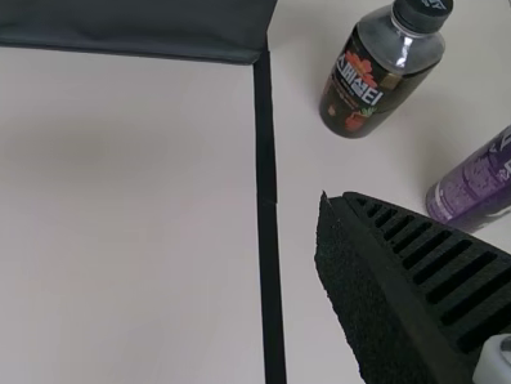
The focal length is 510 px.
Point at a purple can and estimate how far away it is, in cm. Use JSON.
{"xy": [502, 170], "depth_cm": 38.4}
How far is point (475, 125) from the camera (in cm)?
53.4
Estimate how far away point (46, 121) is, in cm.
49.5
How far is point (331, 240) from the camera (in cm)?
10.5
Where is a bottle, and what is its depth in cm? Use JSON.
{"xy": [385, 59], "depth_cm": 40.8}
